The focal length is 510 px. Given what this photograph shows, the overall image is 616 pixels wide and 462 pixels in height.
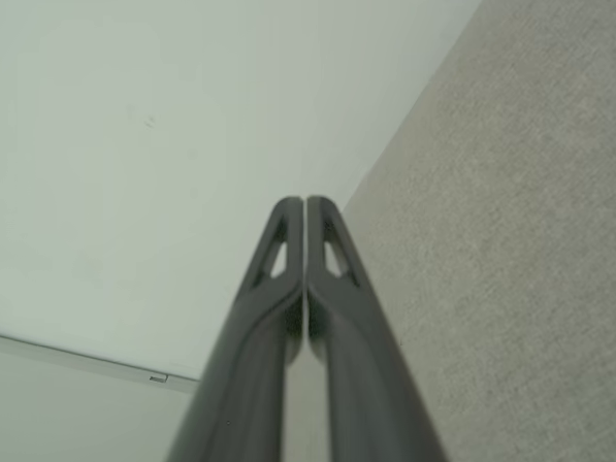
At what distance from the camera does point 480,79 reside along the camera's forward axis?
334 mm

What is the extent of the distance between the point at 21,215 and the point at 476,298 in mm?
749

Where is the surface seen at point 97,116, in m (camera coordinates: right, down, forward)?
(-0.298, -0.163, 0.694)

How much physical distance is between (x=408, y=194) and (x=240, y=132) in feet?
1.244

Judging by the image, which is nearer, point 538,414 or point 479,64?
point 538,414

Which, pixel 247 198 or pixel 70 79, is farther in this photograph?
pixel 247 198

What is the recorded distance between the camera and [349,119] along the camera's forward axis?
0.682 m

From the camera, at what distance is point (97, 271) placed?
887mm

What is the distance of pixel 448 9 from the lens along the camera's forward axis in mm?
576

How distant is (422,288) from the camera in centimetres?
32.3

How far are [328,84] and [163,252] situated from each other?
0.417 m

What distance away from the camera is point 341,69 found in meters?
0.632

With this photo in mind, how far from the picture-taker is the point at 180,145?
721mm

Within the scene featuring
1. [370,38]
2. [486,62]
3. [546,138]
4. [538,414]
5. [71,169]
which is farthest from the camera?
[71,169]

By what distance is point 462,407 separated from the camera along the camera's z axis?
10.00 inches

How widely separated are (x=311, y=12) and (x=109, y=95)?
0.298m

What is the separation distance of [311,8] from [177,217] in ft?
1.296

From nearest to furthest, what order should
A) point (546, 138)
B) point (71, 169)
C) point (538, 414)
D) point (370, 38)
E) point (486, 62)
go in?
point (538, 414) → point (546, 138) → point (486, 62) → point (370, 38) → point (71, 169)

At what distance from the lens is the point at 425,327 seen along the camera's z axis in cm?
30.4

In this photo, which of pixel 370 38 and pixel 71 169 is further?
pixel 71 169

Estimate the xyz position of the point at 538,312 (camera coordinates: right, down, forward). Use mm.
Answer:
(100, 35, 224)

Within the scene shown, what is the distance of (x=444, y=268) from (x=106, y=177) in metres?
0.613

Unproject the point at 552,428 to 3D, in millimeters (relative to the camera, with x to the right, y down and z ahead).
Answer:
(95, 77, 204)
